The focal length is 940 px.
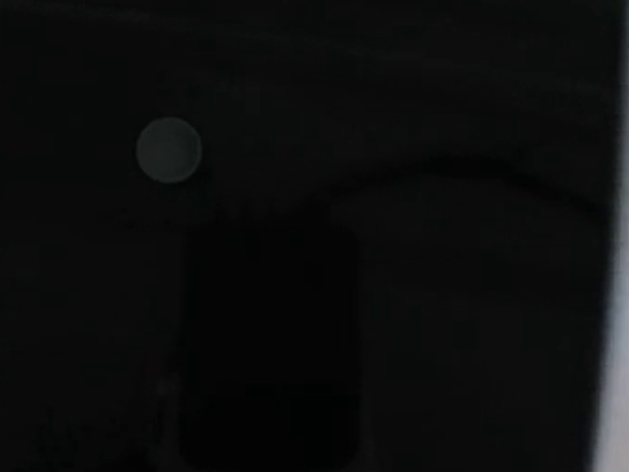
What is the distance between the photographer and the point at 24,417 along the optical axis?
9.6 cm

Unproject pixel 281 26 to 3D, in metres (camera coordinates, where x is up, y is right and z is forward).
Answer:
(0.023, -0.004, 0.102)

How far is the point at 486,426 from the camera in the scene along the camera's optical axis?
0.326ft

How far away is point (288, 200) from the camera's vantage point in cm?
10.1

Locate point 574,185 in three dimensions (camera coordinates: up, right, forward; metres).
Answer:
(0.006, 0.028, 0.101)

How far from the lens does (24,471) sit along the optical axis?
0.096 meters

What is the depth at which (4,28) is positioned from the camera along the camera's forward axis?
9.8 cm

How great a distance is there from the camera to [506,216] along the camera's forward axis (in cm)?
10.0

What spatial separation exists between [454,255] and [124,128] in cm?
3.8

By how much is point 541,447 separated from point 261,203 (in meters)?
0.040

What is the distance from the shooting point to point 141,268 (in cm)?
9.9

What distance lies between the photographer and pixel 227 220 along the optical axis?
0.101m

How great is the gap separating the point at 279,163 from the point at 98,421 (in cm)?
3.4

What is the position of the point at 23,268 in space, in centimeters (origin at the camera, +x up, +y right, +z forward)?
(-0.3, -3.1, 9.7)

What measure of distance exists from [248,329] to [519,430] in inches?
1.22

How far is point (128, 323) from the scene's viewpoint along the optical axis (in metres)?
0.098

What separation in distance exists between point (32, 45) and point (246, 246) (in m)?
0.032
